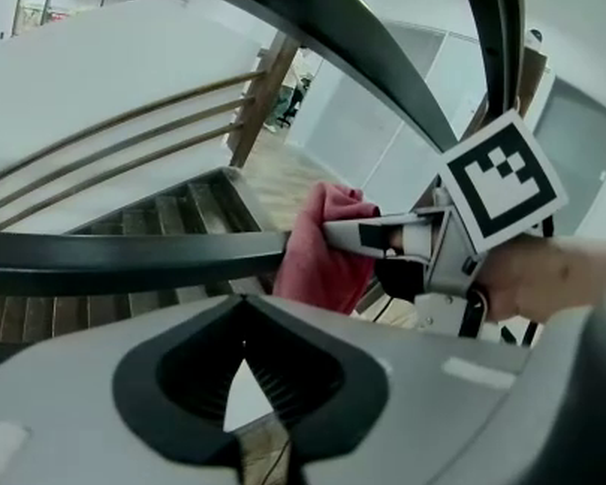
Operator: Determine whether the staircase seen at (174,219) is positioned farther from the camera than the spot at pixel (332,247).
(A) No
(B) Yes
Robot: B
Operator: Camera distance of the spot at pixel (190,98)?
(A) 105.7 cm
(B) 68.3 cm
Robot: A
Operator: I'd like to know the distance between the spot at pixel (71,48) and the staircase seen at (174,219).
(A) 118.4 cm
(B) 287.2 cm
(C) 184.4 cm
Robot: A
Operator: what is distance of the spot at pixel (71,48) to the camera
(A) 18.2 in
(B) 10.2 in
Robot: A
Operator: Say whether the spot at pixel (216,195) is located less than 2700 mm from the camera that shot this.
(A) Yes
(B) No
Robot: A
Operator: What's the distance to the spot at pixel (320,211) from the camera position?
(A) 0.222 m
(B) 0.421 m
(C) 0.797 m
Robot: A
